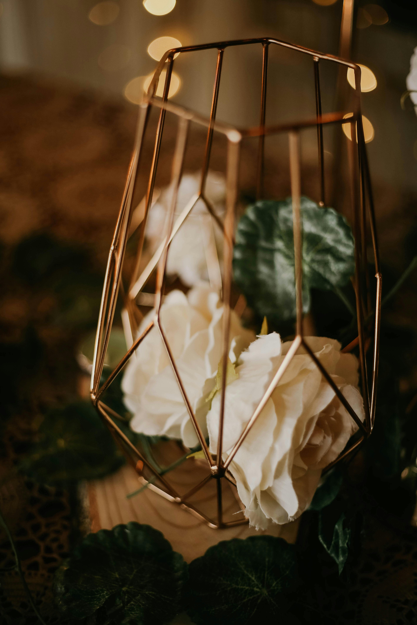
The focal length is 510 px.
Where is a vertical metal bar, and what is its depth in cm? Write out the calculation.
Position in the image: (227, 265)
Endpoints: (219, 465), (234, 130)
Size in pixels = sqrt((234 - 219)^2 + (465 - 130)^2) = 335 px
Actual size: about 11.9 cm
Depth = focal length * actual size / size in pixels = 510 * 11.9 / 335 = 18.1 cm
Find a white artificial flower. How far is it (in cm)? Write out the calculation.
Position in the image: (285, 424)
Endpoints: (257, 527), (312, 338)
Size in pixels = sqrt((312 - 257)^2 + (527 - 338)^2) = 197 px
Actual size: about 8.4 cm
Depth = focal length * actual size / size in pixels = 510 * 8.4 / 197 = 21.7 cm
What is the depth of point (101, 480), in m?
0.315
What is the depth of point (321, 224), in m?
0.253
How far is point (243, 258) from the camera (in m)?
0.267
